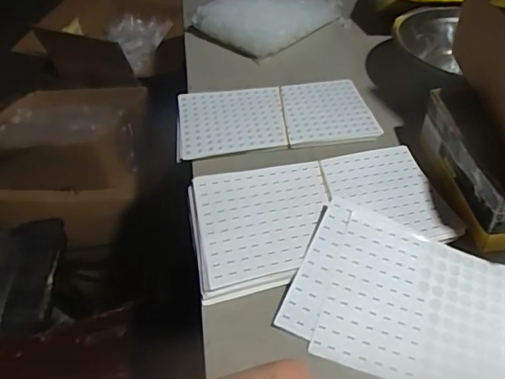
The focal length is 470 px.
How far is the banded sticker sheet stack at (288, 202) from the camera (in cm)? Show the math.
Opposite edges: (198, 276), (452, 213)
Actual span ~ 24.6 cm
Apparent span = sqrt((452 - 198)**2 + (276 - 213)**2) = 262 px
Distance = focal length * actual span / apparent span = 470 * 24.6 / 262 = 44.1 cm
